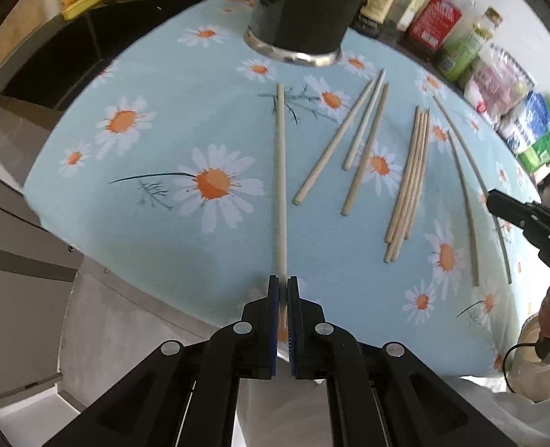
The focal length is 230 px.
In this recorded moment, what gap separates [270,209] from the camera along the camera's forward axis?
0.488 feet

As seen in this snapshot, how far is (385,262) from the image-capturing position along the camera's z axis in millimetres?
153

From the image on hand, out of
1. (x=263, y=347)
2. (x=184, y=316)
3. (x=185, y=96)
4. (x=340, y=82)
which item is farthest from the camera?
(x=340, y=82)

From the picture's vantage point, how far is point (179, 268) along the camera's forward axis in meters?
0.129

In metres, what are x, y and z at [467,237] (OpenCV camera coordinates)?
(0.199, 0.014, 0.178)

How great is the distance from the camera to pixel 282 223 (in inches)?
5.81

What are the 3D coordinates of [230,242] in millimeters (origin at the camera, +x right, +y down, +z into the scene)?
(-27, 12, 139)

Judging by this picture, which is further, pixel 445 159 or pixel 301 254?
pixel 445 159

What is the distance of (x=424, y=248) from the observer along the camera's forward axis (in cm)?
16.3

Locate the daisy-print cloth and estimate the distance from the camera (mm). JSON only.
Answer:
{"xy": [169, 131], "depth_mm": 152}

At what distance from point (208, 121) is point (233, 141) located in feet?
0.094

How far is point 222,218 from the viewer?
0.466ft

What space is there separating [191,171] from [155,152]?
1.35 inches

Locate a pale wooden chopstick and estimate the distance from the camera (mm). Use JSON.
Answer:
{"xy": [279, 169], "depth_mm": 158}

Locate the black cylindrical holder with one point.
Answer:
(303, 16)

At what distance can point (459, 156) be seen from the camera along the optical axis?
21.2cm

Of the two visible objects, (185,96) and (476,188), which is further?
(476,188)

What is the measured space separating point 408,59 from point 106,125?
1.411 feet

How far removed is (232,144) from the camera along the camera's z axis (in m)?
0.158

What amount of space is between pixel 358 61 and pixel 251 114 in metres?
0.180
